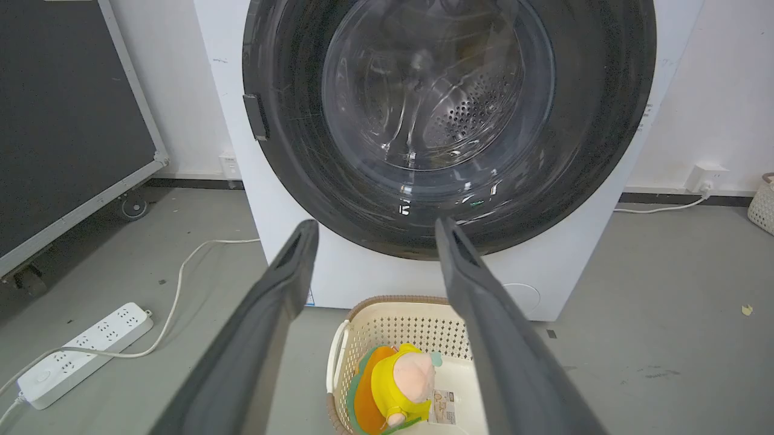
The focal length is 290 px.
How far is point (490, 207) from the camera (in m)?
0.433
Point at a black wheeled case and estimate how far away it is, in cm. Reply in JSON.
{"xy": [60, 121], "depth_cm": 73.3}
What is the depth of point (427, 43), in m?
0.383
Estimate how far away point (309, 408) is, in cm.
52.1
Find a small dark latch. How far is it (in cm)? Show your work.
Location: (256, 116)
Opposite edges: (250, 93), (262, 140)
Span in pixels = √((262 - 250)² + (140 - 93)²) = 49 px
Actual span ≈ 6.1 cm
Distance = focal length · actual span / span in pixels = 290 · 6.1 / 49 = 36.1 cm
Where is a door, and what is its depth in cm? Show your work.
Location: (598, 121)
Opposite edges: (265, 130), (635, 130)
Span in pixels = 635 - 265 = 370 px
Actual span ≈ 46.9 cm
Distance = focal length · actual span / span in pixels = 290 · 46.9 / 370 = 36.8 cm
